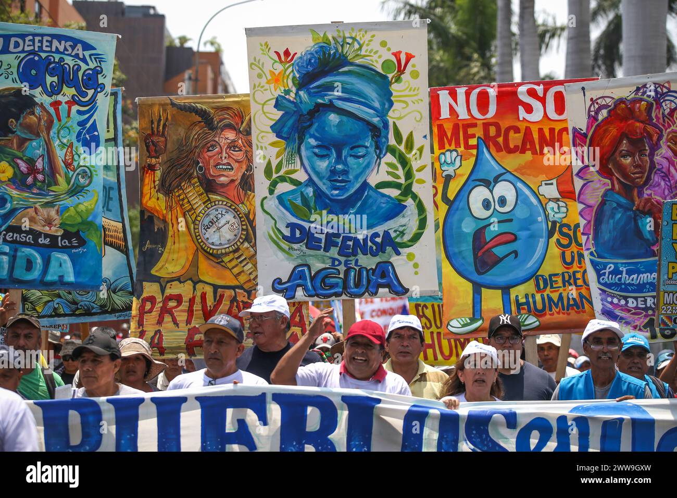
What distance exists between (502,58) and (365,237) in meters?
11.0

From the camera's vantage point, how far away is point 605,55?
32.2 metres

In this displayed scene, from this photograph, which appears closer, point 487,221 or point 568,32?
point 487,221

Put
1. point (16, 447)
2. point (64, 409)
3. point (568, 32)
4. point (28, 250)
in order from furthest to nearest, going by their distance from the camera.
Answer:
point (568, 32), point (28, 250), point (64, 409), point (16, 447)

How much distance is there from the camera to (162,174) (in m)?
7.89

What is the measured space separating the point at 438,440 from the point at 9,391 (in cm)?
240

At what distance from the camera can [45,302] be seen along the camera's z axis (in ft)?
27.8

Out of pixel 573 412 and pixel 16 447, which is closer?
pixel 16 447

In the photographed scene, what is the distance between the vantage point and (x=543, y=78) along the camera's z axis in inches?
1206

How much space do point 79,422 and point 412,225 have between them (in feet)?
11.0

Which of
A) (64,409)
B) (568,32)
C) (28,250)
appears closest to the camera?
(64,409)

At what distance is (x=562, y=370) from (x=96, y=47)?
4.97m

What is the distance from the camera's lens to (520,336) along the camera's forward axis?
6.01 meters

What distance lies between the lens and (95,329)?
17.9 ft

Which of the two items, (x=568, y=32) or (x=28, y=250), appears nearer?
(x=28, y=250)

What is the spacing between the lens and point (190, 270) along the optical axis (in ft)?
25.7

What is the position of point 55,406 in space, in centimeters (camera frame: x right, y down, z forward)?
(-156, 87, 468)

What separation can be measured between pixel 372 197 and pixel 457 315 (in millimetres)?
1274

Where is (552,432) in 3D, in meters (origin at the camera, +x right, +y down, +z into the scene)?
(1.23, 1.05, 4.90)

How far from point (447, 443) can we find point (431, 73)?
949 inches

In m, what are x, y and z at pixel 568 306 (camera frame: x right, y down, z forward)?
(2.03, 0.51, 7.48)

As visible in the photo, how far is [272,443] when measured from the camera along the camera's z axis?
188 inches

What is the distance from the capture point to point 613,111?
7.54 m
